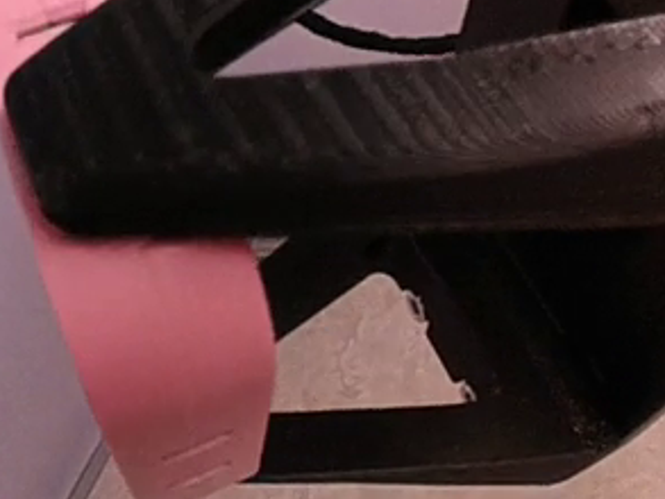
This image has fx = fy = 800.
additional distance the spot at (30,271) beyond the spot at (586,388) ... 61.1 cm.
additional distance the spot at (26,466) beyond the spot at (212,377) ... 64.6 cm.
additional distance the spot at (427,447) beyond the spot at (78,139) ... 6.5 cm.
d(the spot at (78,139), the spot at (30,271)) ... 73.7 cm.
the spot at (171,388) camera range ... 6.1 cm.
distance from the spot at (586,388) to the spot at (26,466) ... 69.2 cm.
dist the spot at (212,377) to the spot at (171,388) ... 0.3 cm.
